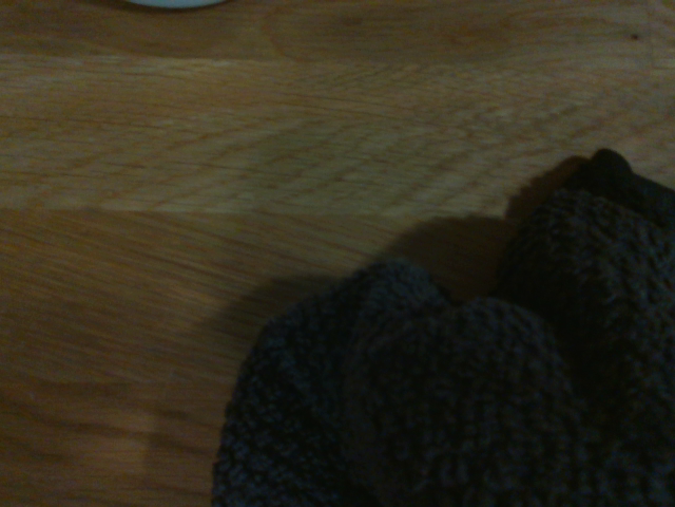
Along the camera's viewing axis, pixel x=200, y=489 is 182 mm out.
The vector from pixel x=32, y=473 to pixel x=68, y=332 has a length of 40 mm.
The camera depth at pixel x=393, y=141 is 206 mm.
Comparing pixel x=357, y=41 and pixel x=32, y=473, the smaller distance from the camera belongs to pixel x=32, y=473.
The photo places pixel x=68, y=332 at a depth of 192 mm.
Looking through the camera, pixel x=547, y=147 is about 206 mm away.
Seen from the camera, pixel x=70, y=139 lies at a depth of 206 mm.
